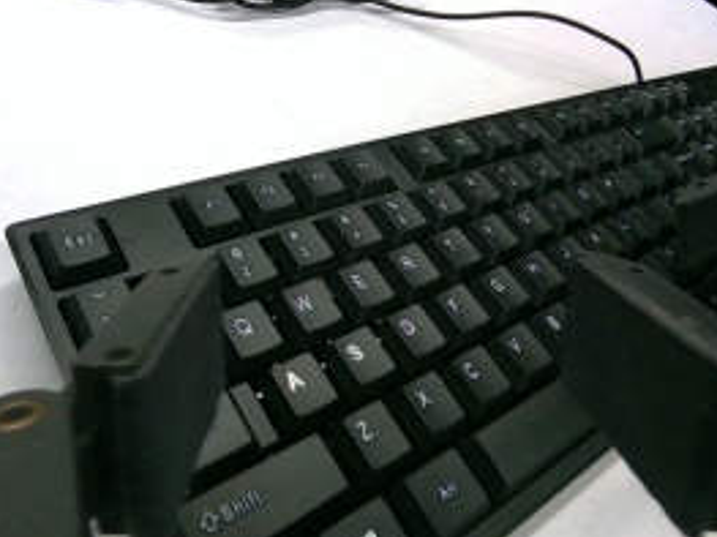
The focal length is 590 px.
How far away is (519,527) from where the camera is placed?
147 millimetres

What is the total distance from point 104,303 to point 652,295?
11.8 centimetres

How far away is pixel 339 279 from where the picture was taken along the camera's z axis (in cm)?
16.9

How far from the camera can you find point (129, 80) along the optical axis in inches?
8.96

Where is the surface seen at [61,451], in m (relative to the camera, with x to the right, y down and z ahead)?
(-0.031, 0.019, 0.061)

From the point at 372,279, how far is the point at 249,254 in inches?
1.40

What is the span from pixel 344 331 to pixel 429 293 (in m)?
0.032

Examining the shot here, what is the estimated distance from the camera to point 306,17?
0.979 ft

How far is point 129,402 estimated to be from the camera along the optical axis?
2.63 inches

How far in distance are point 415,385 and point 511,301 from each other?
0.047 meters

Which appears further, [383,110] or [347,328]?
[383,110]

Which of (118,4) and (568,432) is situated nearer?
(568,432)

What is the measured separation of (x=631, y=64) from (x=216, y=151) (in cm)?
29.2

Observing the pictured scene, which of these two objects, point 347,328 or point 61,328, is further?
point 347,328

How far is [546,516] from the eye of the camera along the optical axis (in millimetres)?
164

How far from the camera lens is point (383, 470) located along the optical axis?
5.46 inches

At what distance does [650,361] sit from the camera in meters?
0.079

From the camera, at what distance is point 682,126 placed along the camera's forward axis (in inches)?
11.71

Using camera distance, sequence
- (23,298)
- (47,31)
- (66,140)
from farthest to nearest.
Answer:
(47,31) → (66,140) → (23,298)

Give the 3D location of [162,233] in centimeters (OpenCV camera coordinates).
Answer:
(-5.4, -1.0, 16.2)

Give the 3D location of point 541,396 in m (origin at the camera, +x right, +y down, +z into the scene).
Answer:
(0.051, 0.036, 0.166)

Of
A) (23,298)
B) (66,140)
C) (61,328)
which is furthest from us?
(66,140)

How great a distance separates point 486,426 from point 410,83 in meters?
0.183
